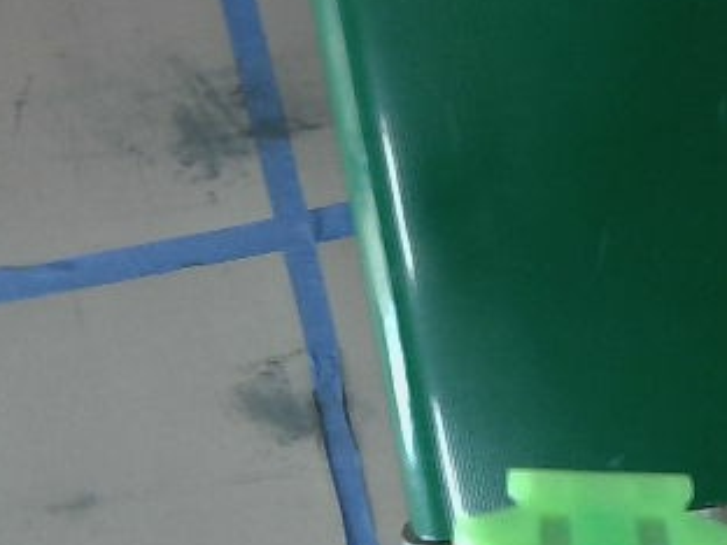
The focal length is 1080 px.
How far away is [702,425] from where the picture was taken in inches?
10.24

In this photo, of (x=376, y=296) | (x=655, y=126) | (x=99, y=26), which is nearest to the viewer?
(x=655, y=126)

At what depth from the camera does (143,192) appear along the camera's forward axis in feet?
1.10

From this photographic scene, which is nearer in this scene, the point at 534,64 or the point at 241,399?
the point at 534,64

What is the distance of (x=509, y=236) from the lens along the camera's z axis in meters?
0.26

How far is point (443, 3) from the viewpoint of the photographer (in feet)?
0.81

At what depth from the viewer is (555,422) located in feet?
0.87

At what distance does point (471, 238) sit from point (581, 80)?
0.04 m

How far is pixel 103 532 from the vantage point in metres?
0.37

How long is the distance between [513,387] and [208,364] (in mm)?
119

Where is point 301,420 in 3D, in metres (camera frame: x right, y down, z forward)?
(-0.019, 0.047, 0.349)

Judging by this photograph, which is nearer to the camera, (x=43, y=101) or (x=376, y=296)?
(x=376, y=296)

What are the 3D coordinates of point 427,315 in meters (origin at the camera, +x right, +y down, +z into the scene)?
(0.016, 0.011, 0.263)

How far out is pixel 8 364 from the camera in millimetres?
356

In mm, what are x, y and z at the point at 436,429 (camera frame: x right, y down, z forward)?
(18, 39, 269)

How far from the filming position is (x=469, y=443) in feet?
0.88

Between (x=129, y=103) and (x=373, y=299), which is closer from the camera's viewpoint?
(x=373, y=299)

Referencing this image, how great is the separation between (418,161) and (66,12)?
131mm

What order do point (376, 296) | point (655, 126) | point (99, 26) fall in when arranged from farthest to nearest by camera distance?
point (99, 26) → point (376, 296) → point (655, 126)

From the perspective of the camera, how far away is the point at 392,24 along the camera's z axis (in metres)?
0.25

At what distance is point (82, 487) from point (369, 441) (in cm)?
9.5

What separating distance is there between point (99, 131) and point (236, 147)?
0.134 ft

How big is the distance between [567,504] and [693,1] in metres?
0.14
